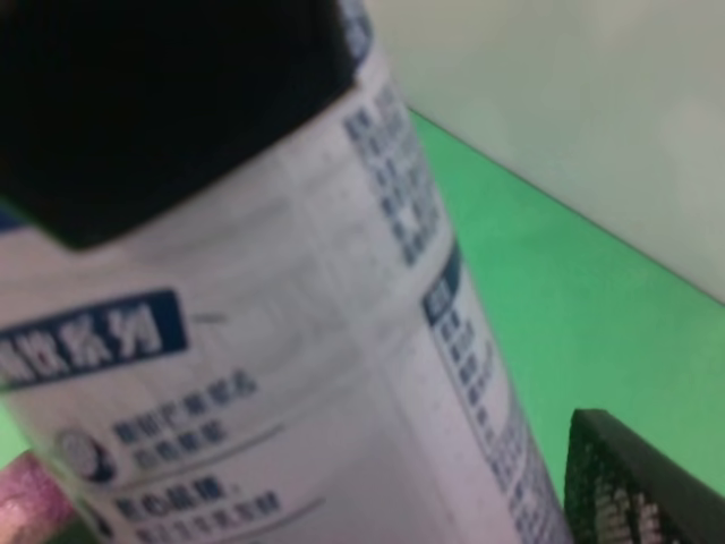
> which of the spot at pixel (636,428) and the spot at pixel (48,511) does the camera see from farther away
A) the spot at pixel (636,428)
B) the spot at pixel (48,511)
A
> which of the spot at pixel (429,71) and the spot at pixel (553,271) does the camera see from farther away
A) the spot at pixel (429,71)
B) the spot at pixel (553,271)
A
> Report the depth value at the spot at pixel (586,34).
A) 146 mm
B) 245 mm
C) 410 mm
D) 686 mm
C
